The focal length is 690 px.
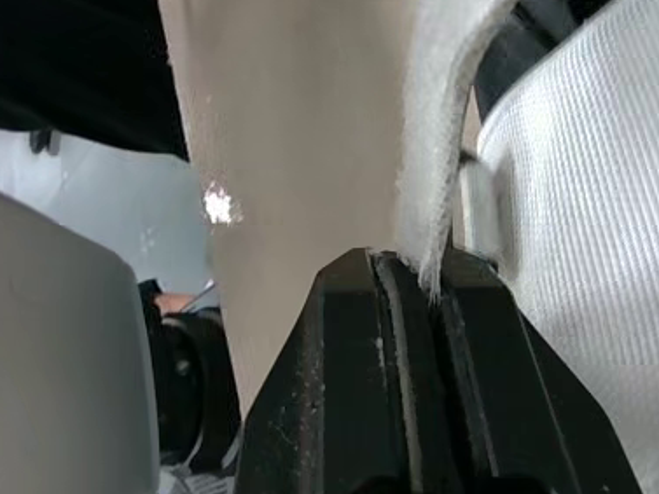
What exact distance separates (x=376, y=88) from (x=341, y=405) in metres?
0.185

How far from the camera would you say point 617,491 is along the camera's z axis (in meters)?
0.059

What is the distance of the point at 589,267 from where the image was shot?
110 millimetres

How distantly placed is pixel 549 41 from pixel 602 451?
0.304 ft

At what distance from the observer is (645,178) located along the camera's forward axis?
10.5cm

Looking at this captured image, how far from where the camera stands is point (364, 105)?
0.776 feet

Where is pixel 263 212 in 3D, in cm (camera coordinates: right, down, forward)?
(-2.7, -1.5, 27.6)

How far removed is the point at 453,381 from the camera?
65 mm

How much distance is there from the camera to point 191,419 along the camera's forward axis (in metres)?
0.352

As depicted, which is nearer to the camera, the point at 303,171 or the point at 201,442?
the point at 303,171

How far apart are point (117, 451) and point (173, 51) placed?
0.189 m

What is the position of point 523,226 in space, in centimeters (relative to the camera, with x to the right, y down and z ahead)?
(3.5, -0.4, 12.3)

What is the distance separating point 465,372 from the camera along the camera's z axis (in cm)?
6.5

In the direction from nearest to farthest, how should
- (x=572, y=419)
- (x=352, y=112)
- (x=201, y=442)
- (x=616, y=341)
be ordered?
(x=572, y=419)
(x=616, y=341)
(x=352, y=112)
(x=201, y=442)

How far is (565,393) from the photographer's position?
6.5 centimetres

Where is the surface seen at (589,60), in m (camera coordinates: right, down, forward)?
(0.046, -0.033, 0.117)

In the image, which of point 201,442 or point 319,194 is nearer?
point 319,194

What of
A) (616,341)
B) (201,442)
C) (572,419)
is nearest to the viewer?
(572,419)

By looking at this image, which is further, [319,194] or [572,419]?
[319,194]

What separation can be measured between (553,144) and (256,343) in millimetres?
177

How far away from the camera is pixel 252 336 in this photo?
274mm

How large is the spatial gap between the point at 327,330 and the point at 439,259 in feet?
0.058

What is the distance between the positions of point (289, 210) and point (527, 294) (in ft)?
0.508
